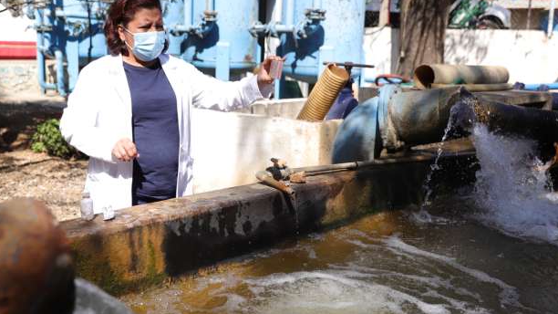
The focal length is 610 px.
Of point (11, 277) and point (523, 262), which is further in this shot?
point (523, 262)

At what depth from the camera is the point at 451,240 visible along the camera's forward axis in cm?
376

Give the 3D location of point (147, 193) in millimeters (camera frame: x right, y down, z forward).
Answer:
(-638, 174, 2962)

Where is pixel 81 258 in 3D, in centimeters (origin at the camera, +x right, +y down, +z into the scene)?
(-77, 40, 239)

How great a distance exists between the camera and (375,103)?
13.9 feet

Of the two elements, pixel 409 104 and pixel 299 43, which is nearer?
pixel 409 104

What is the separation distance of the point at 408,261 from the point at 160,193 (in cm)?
141

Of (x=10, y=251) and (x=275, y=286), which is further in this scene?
(x=275, y=286)

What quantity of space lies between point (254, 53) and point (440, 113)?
627cm

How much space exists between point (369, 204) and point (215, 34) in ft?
19.5

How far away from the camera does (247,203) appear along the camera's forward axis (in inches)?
122

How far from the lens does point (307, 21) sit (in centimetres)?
827

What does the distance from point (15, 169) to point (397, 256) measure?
496 centimetres

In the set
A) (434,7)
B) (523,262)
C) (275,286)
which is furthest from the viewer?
(434,7)

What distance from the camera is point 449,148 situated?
200 inches

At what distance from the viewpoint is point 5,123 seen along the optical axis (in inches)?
361

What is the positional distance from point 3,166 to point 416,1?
5.69 meters

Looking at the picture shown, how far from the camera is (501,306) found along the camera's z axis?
113 inches

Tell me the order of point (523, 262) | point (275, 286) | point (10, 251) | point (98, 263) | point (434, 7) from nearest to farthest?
point (10, 251)
point (98, 263)
point (275, 286)
point (523, 262)
point (434, 7)

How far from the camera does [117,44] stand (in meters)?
2.92

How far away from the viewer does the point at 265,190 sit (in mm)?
3271

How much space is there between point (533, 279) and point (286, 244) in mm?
1326

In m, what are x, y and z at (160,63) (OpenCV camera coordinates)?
(-0.59, -0.46, 3.01)
